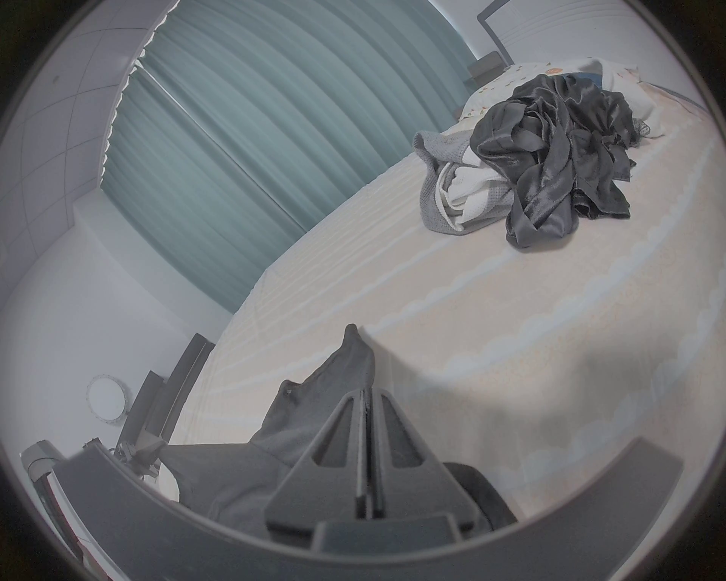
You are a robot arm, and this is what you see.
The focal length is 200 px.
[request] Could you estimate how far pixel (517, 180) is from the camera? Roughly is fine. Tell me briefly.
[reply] About 133 mm from the camera.
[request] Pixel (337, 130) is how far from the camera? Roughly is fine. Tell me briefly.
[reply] Estimated at 1033 mm.
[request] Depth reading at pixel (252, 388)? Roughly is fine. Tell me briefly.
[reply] I'd estimate 311 mm.
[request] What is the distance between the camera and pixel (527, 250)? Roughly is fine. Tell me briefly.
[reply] Somewhere near 142 mm.
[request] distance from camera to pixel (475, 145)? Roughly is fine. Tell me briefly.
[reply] I'd estimate 146 mm.
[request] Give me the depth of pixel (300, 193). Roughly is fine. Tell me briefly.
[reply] Maybe 1292 mm.
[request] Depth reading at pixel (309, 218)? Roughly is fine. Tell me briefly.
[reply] The camera is 1407 mm from pixel (309, 218).
